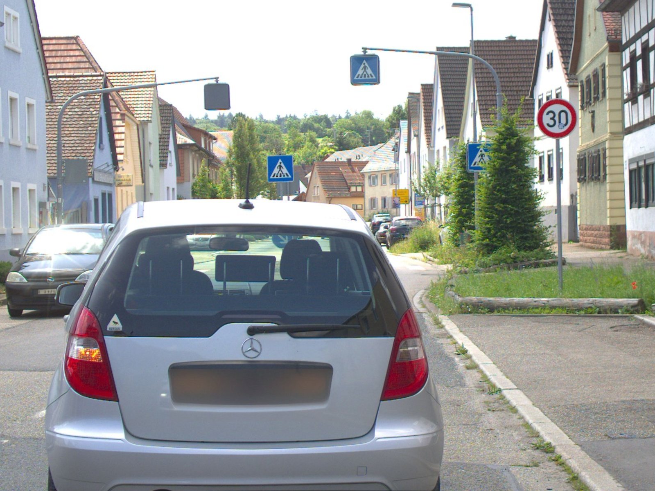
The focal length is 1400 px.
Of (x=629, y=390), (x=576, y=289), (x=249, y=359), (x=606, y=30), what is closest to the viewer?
(x=249, y=359)

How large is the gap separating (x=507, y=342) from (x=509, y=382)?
12.4 feet

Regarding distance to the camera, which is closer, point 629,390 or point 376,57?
point 629,390

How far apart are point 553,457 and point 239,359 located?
3764mm

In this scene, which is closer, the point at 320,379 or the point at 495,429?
the point at 320,379

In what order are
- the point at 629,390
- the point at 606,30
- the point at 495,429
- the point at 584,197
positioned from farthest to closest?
1. the point at 584,197
2. the point at 606,30
3. the point at 629,390
4. the point at 495,429

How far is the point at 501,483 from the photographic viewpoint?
318 inches

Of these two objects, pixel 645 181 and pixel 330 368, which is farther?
pixel 645 181

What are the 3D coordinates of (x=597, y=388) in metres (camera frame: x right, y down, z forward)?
(2.30, 1.21, 11.96)

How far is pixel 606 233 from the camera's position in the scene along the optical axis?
156 feet

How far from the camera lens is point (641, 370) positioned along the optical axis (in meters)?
13.0

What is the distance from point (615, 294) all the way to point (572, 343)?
13.3ft

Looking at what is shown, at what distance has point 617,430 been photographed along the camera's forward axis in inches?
383

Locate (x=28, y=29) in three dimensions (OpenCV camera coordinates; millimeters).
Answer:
(-8656, -6227, 40559)

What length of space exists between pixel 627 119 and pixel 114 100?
66.7 feet

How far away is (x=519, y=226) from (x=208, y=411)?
3071 centimetres

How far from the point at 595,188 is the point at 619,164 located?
644cm

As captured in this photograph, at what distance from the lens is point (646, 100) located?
38448 mm

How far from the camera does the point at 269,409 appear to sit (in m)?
5.83

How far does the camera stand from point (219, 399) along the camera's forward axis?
5.81 metres

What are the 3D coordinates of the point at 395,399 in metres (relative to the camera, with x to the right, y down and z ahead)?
(0.29, 0.65, 5.96)

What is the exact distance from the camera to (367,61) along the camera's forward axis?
39.4m

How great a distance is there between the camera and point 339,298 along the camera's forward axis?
606cm
